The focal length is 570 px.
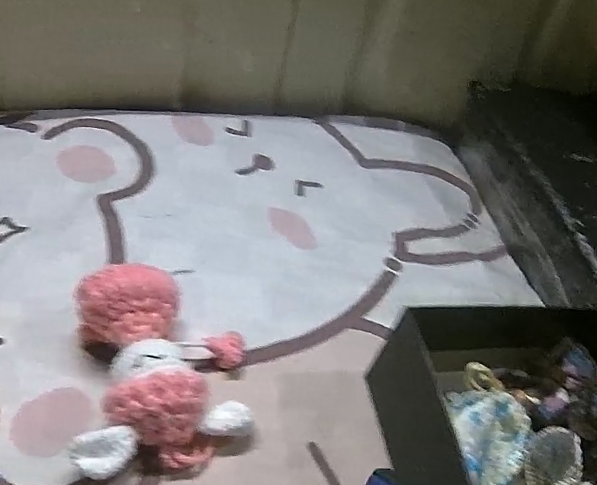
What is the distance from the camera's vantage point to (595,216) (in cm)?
44.5

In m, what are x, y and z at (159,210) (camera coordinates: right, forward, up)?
(-0.103, 0.420, 0.025)

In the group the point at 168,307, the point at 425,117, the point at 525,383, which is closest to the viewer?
the point at 168,307

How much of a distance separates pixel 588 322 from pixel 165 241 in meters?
0.319

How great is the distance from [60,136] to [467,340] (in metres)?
0.357

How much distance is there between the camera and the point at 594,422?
0.316 metres

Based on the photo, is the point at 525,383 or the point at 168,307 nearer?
the point at 168,307

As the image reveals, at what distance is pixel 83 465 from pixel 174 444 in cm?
5.0

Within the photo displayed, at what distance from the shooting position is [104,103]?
0.496 meters

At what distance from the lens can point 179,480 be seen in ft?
0.915

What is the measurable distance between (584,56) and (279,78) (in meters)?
0.361

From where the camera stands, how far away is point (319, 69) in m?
0.533

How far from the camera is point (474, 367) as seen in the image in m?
0.333

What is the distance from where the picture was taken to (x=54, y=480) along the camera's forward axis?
25.9 cm

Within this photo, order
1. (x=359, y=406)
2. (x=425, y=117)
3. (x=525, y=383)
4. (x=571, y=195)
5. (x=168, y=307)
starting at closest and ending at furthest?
(x=168, y=307)
(x=359, y=406)
(x=525, y=383)
(x=571, y=195)
(x=425, y=117)

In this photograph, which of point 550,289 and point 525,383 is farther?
point 550,289

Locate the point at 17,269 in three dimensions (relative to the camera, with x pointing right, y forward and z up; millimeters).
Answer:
(-187, 351, -14)

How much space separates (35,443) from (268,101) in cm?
38.5

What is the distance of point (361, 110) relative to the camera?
1.905ft

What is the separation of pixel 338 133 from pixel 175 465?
0.362 metres

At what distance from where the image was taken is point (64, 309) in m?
0.338

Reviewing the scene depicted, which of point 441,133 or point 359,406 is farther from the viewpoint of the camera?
point 441,133

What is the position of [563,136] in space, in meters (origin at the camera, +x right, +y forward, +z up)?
(0.265, 0.515, 0.111)
